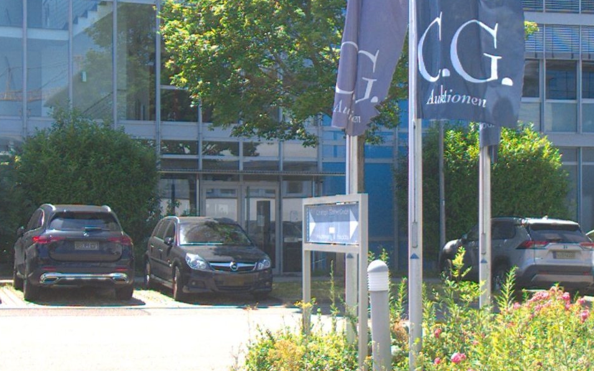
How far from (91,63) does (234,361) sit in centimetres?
1941

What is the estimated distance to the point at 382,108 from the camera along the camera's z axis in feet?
30.5

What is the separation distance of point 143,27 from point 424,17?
22964 mm

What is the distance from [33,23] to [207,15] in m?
12.6

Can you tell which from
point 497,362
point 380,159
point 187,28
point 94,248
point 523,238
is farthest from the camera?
point 380,159

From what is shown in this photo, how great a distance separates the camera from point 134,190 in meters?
23.9

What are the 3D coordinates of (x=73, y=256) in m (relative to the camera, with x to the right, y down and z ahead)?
(-3.80, 1.15, 17.15)

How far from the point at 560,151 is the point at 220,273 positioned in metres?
12.7

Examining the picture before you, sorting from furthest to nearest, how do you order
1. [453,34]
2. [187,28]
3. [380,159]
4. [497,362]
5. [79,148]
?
[380,159], [79,148], [187,28], [453,34], [497,362]

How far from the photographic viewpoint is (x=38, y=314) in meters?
15.6

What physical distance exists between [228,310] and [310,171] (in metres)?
12.2

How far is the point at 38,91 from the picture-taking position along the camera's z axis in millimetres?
30665

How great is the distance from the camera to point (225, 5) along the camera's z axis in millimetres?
21865

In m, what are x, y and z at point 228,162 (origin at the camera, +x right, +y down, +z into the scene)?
(-2.26, -0.74, 33.33)

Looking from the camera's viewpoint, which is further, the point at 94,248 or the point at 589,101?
the point at 589,101

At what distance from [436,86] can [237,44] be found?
12.3 meters

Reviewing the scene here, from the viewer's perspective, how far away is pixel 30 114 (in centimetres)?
2705

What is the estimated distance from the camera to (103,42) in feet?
96.3

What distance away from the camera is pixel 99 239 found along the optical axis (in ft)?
56.9

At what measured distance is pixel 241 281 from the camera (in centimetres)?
1793

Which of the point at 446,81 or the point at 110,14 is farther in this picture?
the point at 110,14

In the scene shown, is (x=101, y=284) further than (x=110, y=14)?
No

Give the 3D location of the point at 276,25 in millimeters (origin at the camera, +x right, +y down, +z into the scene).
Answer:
(-386, -2926, 19333)
